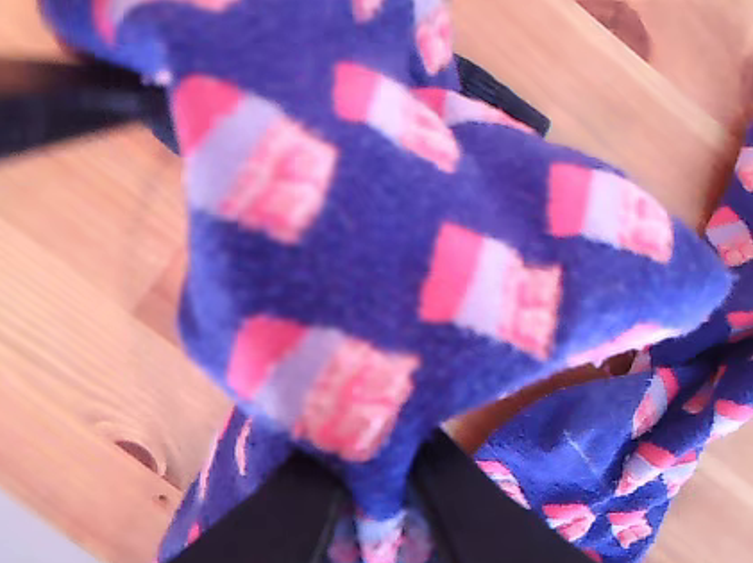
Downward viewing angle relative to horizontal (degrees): 79
